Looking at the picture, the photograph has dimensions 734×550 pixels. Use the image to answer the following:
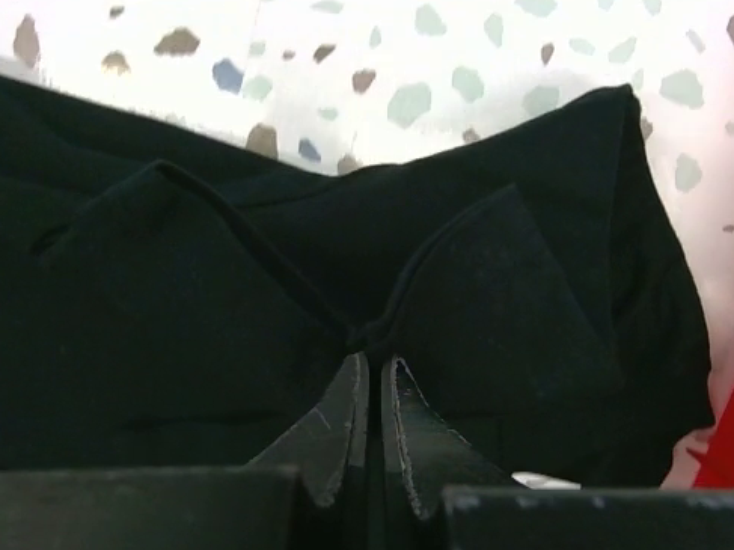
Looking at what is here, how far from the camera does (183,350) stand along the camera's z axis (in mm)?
255

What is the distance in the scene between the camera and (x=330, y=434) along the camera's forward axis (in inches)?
3.63

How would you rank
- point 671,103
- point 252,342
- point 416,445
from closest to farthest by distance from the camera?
point 416,445 < point 252,342 < point 671,103

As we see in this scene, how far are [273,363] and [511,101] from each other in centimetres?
14.7

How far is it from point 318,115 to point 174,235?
83mm

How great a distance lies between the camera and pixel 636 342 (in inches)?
9.83

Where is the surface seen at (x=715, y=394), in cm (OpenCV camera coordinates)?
(15.6, 5.3, 25.7)

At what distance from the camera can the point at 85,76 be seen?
262 mm

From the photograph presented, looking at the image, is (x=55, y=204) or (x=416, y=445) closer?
(x=416, y=445)

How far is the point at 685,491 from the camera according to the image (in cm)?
3.2

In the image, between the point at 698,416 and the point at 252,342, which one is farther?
the point at 698,416

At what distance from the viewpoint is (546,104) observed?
0.25 meters

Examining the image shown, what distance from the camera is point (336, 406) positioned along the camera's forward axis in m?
0.11

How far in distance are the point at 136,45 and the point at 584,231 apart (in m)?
0.21

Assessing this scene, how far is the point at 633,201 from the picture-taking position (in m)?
0.25

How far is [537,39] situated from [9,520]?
263 mm

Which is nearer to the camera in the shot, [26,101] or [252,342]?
[252,342]

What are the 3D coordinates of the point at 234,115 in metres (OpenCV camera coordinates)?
(-0.057, -0.069, 0.260)

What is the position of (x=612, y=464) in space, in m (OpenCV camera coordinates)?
(0.107, 0.083, 0.252)

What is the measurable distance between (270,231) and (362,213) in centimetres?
3.9

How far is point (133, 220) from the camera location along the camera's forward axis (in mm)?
217

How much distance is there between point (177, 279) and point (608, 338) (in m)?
0.17

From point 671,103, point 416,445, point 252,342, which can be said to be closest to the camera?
point 416,445
